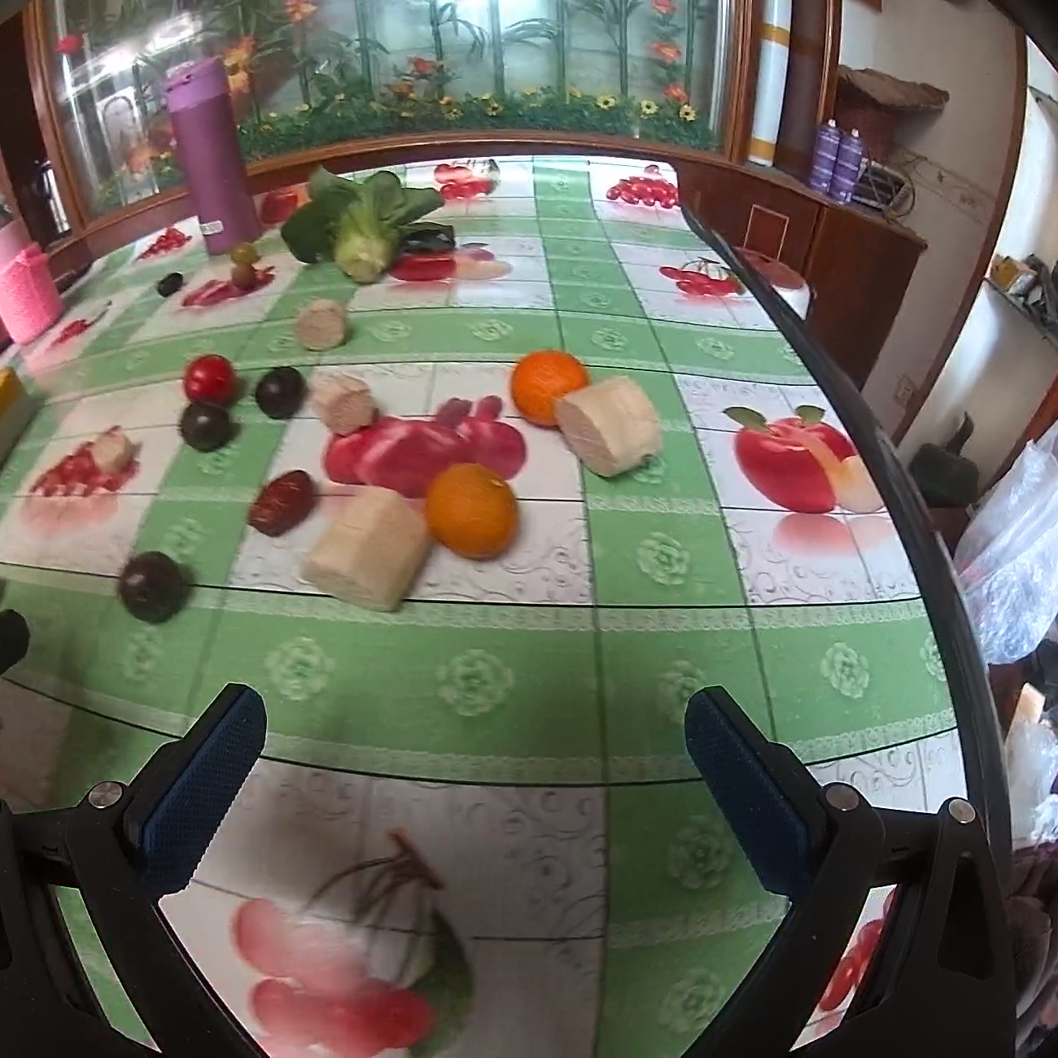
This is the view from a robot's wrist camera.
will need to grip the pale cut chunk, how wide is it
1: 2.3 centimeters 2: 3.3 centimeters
2
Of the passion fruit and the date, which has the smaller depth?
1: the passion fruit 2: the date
1
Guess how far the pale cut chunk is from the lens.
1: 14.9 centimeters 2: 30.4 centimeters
1
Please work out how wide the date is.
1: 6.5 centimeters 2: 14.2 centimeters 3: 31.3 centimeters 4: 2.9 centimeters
4
